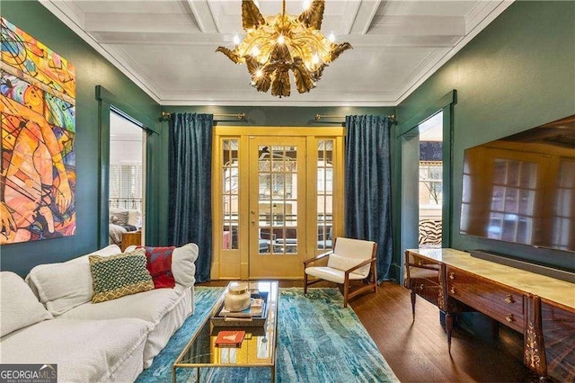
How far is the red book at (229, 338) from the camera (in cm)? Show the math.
Edge pixels: (215, 338), (244, 338)
True size ≈ 17.7 cm
Size in pixels = 244 − 215 = 29 px
Focal length ≈ 290 px
Depth = focal length × true size / size in pixels = 290 × 17.7 / 29 = 177.0 cm
